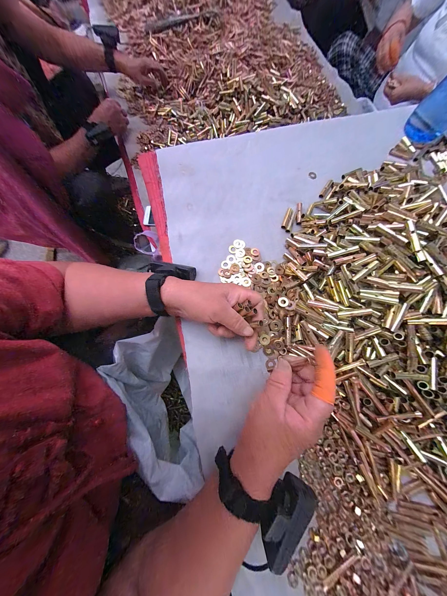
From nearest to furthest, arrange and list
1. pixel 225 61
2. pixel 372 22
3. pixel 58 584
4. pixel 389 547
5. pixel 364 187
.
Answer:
pixel 58 584
pixel 389 547
pixel 364 187
pixel 225 61
pixel 372 22

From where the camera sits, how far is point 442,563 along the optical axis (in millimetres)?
238

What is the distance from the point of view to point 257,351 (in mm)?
301

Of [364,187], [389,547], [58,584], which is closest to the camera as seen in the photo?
[58,584]

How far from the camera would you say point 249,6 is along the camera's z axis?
0.89 metres

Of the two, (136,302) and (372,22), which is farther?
(372,22)

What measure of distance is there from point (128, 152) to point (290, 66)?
2.301ft

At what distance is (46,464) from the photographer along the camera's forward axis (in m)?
0.17

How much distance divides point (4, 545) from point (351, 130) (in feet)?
2.61

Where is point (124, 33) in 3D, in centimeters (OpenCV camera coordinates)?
(-43.1, -115.6, 82.1)

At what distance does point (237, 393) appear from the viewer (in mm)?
279

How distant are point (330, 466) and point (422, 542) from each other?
5.55 inches

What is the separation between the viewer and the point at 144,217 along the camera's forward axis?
1.845ft

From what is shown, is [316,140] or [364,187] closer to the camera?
[364,187]

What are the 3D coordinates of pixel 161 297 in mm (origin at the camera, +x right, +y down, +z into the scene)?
(-83, -1, 250)

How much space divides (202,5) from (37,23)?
0.65m

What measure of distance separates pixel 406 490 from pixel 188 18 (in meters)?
1.51

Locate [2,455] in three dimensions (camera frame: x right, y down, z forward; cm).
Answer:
(-17.5, 12.4, 14.8)

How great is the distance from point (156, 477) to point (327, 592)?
25.8 cm

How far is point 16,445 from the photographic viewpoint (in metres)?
0.16

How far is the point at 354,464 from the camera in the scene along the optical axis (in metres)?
0.25

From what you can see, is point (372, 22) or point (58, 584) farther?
point (372, 22)

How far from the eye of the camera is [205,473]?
0.816ft
